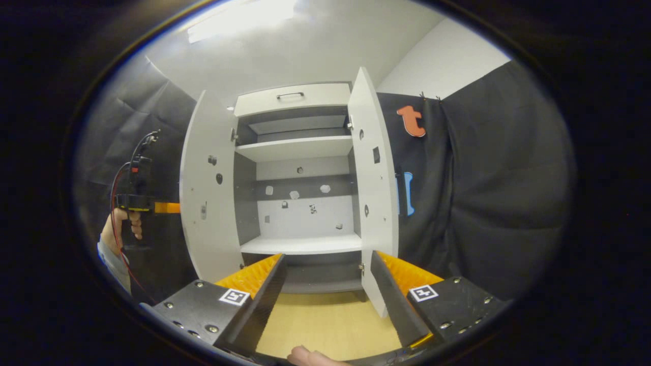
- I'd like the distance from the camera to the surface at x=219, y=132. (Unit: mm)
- 440 mm
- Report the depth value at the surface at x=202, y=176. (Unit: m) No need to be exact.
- 0.36 m
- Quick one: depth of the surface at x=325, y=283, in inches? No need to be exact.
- 25 in
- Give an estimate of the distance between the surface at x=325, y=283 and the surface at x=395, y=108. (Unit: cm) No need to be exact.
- 128 cm
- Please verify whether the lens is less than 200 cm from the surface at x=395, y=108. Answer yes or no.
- Yes
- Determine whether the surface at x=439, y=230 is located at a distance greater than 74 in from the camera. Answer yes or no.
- No
